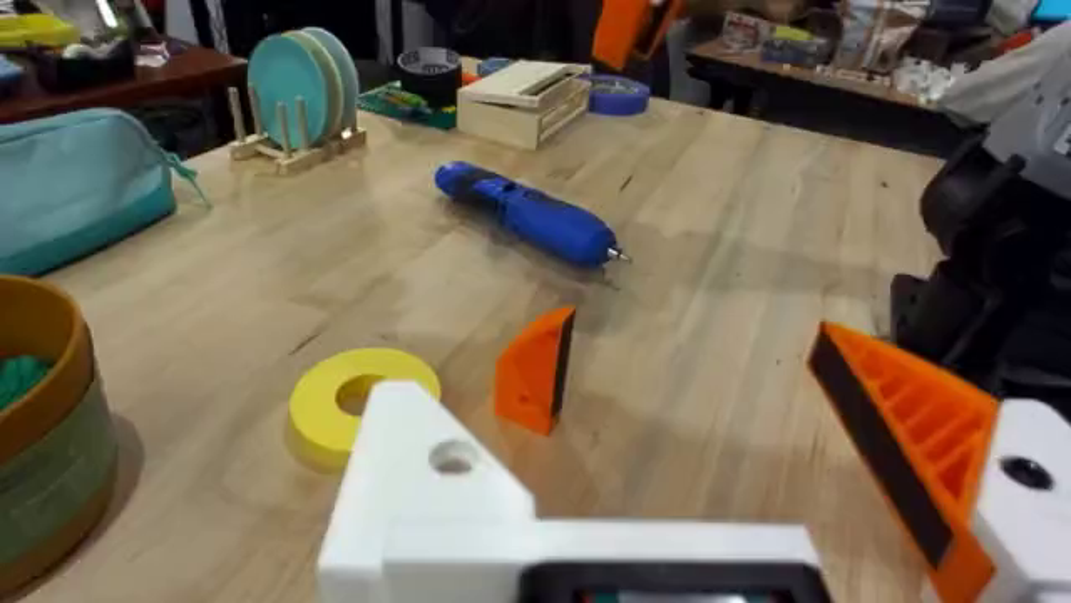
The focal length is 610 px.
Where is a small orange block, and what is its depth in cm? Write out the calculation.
Location: (532, 360)
Edge pixels: (523, 425), (538, 318)
Apparent span = sqrt((538 - 523)**2 + (425 - 318)**2) = 108 px
Actual span ~ 6.8 cm
Distance = focal length * actual span / apparent span = 610 * 6.8 / 108 = 38.4 cm
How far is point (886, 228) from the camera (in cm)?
62.9
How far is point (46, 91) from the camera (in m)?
1.098
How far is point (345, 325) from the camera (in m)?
0.448
